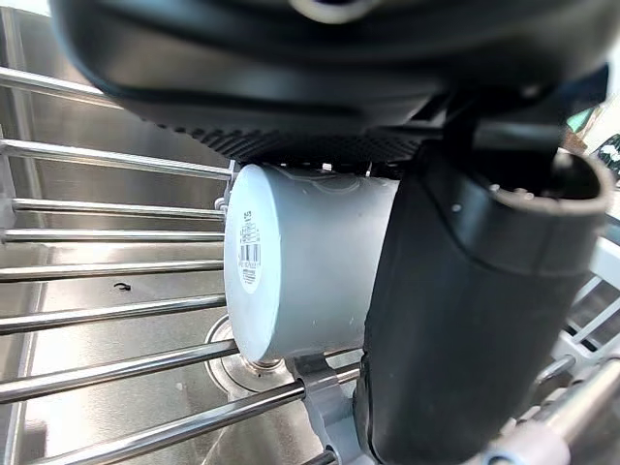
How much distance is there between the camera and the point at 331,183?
8.0 centimetres

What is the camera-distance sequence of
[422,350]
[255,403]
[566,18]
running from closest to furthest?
[566,18]
[422,350]
[255,403]

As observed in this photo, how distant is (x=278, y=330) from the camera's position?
74 millimetres

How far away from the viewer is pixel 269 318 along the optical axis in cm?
7.4

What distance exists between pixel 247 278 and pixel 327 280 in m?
0.028

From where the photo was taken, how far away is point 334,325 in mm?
77

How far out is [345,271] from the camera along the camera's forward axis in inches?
2.90

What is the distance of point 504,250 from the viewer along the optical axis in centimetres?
4.5

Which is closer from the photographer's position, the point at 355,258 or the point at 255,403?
the point at 355,258

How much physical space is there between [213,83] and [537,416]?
0.100 m

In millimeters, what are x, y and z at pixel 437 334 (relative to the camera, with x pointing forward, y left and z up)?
(54, -22, -17)

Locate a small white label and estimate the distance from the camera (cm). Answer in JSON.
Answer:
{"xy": [249, 254], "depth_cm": 8.3}

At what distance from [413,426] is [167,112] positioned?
0.083 m

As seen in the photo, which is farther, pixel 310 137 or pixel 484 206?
pixel 310 137

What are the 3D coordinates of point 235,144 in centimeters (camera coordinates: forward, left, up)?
(7.4, 2.2, 2.6)

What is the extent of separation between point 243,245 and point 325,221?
29mm

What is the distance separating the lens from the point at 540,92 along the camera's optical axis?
46 mm

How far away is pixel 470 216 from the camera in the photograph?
45mm
